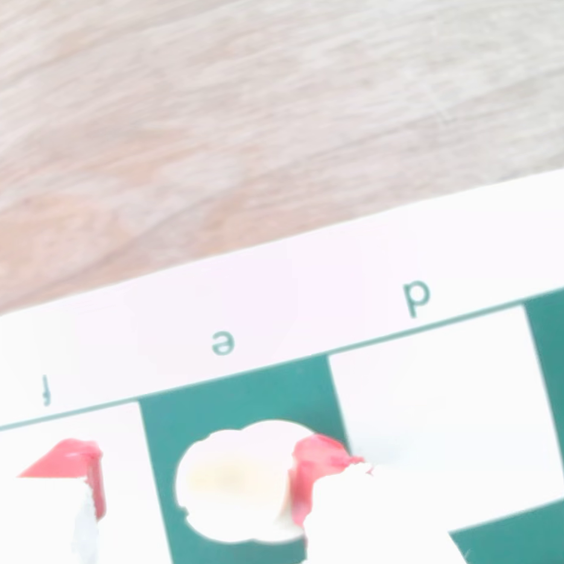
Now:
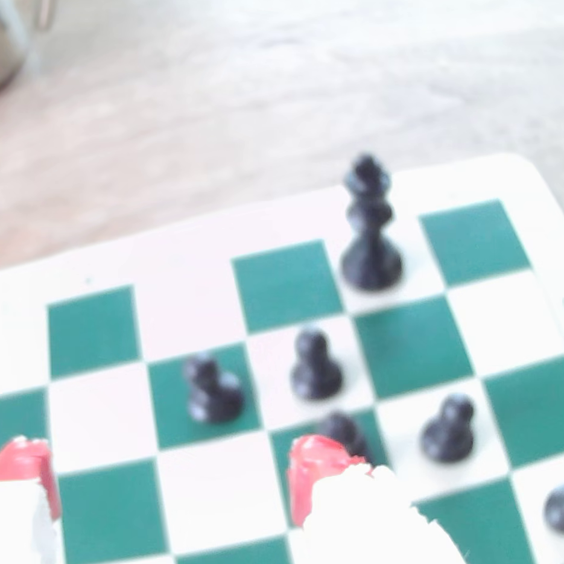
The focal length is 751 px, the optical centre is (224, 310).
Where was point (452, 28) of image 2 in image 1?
out of view
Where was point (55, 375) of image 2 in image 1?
[179, 562]
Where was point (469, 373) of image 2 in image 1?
out of view
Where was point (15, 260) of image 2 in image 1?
[50, 276]
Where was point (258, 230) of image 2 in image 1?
[562, 227]
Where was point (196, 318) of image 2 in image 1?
[465, 442]
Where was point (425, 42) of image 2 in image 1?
out of view
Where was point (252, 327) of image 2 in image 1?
out of view
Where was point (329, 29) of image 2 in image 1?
out of view
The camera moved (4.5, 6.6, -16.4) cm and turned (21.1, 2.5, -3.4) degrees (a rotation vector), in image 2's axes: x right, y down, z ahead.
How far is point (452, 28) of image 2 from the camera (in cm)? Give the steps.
Same point in image 1: out of view, so can't triangulate
Depth by eye: about 34.3 cm
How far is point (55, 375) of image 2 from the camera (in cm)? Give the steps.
Same point in image 1: (179, 562)
Lens distortion: too large to triangulate
Depth by eye: about 27.0 cm
